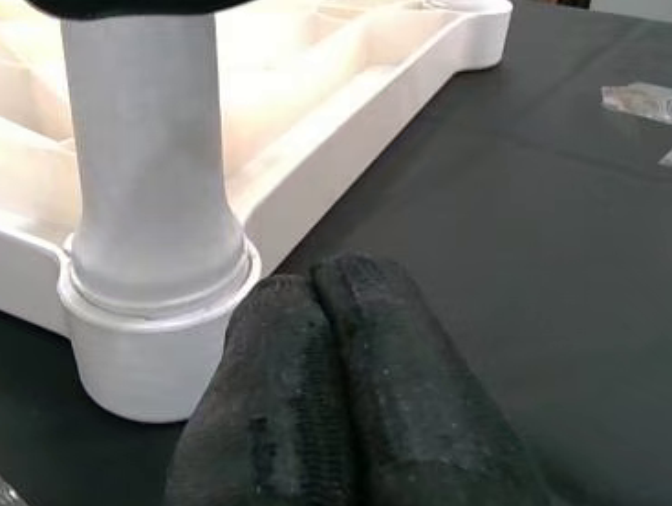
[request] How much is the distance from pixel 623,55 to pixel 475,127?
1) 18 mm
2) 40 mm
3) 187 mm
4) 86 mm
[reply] 3
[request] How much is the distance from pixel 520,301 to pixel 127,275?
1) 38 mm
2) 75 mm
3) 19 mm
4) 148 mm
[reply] 4
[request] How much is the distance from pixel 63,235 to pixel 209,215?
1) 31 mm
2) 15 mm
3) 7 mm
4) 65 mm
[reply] 4
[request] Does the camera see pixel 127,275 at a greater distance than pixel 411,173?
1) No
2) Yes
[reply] 1
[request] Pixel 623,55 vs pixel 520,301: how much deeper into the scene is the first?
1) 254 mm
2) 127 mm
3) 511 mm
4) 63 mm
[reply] 1
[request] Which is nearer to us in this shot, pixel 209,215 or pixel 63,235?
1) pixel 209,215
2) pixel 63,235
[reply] 1
